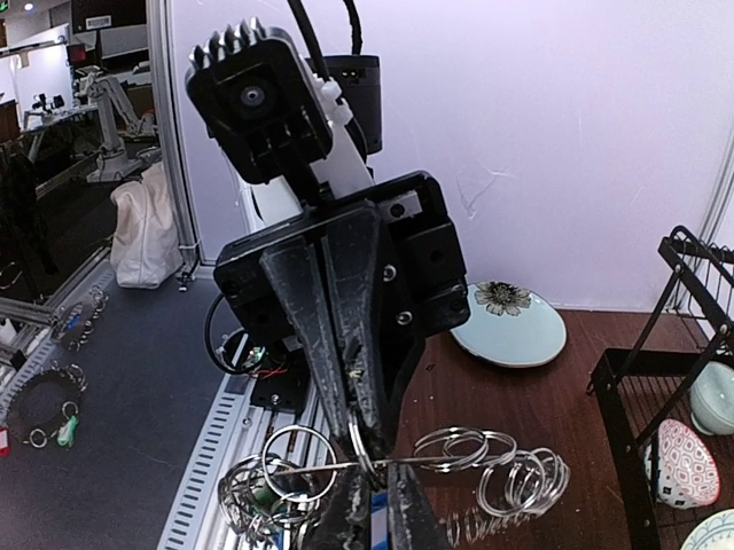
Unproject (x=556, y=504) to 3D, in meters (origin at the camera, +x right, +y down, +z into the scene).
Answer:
(0.204, 0.259, 0.345)

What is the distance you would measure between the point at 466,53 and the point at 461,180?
203mm

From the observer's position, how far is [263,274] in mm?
149

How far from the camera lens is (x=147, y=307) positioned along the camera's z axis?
1.942 ft

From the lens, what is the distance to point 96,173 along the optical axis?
1016 millimetres

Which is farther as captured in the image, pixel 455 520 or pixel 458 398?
pixel 458 398

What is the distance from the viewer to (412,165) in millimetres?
598

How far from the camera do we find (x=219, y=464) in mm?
380

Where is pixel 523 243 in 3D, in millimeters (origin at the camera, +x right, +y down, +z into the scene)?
(264, -49, 645)

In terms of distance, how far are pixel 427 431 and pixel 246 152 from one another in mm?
405

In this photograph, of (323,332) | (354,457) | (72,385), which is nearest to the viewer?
(354,457)

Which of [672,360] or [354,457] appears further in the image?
[672,360]

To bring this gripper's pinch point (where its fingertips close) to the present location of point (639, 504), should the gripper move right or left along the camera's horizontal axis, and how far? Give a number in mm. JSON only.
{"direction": "right", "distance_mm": 279}

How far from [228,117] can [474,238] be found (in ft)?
1.915

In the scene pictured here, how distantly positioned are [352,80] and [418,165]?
42.2 centimetres

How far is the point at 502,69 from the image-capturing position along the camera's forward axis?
0.500 metres

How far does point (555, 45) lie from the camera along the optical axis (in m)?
0.466

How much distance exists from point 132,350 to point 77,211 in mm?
2996

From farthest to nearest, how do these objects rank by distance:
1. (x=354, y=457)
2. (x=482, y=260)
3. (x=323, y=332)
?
(x=482, y=260) → (x=323, y=332) → (x=354, y=457)

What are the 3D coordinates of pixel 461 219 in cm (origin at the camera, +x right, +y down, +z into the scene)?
(14.9, -8.7, 63.7)

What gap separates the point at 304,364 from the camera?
0.508m

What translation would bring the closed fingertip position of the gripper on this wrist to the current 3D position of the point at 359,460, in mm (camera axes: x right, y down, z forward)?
(-5, -9, -5)

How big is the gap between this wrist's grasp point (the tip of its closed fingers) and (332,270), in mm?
66

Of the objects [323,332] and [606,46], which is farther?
[606,46]

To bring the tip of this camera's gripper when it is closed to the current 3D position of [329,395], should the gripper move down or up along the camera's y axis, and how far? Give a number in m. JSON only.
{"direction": "up", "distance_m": 0.022}

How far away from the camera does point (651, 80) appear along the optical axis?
46.6cm

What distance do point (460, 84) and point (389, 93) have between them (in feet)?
0.352
